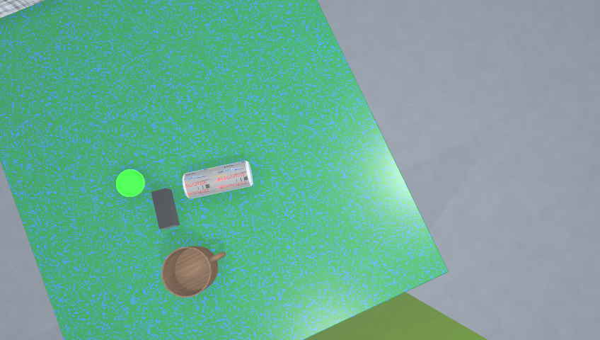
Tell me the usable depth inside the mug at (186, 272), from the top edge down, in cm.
7.4 cm
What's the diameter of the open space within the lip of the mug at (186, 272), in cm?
8.7 cm
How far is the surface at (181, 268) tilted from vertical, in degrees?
90°
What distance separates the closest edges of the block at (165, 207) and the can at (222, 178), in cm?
3.5 cm
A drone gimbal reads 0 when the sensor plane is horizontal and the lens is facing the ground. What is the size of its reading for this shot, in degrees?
8°
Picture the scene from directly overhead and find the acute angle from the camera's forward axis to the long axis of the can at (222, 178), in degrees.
77°
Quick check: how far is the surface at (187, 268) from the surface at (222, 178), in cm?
20.1 cm
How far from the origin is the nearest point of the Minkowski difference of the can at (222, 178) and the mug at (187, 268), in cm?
9.4 cm
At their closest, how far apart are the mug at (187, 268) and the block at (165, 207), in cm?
4.9 cm
